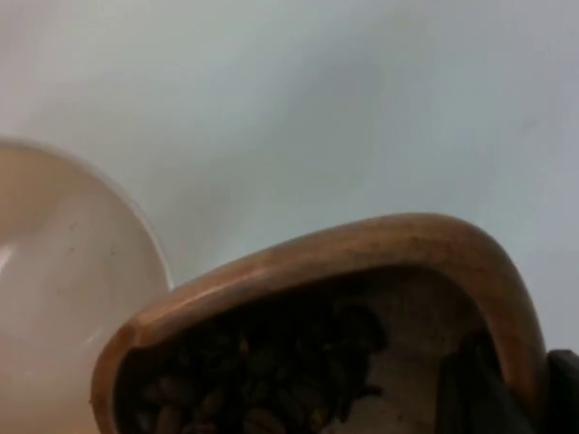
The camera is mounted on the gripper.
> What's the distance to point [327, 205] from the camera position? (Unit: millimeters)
Around 387 mm.
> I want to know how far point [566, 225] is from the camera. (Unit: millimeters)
Approximately 395 mm.
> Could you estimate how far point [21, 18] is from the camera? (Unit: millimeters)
Its depth is about 396 mm.
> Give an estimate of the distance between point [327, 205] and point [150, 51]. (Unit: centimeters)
Straight line: 15.7 cm.
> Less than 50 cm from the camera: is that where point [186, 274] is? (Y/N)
Y
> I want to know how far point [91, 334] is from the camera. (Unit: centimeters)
Its depth is about 35.3 cm.
